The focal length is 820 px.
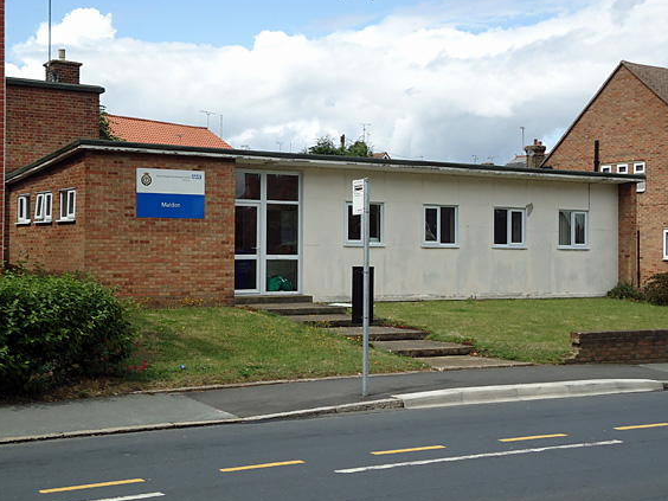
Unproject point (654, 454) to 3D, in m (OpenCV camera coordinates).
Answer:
(3.17, 2.02, 8.24)

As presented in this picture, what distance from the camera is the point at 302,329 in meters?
16.2

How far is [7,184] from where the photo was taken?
23.2 meters

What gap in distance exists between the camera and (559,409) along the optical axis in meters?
11.1

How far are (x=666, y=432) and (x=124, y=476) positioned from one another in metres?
6.03

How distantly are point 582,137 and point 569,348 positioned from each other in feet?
97.3

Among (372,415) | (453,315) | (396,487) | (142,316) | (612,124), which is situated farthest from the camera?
(612,124)

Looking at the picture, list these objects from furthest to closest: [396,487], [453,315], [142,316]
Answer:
[453,315]
[142,316]
[396,487]

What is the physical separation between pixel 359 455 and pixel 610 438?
292 cm

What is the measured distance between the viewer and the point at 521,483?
6.96 meters

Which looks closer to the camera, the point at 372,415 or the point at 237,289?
the point at 372,415

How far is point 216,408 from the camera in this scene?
1043cm

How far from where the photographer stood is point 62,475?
7.13m

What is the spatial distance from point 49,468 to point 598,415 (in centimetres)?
677

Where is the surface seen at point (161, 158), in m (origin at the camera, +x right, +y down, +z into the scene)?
(-3.77, -2.02, 17.92)

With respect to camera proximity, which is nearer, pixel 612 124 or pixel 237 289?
pixel 237 289

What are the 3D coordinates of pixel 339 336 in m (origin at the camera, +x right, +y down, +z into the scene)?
(0.10, 1.68, 15.99)

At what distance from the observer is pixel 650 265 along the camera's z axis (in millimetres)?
37937

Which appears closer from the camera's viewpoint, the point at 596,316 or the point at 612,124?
the point at 596,316

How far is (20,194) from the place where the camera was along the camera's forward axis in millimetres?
22175

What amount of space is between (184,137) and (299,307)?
27.4m

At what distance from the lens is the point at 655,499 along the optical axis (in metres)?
6.55

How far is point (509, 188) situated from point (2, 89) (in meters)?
15.3
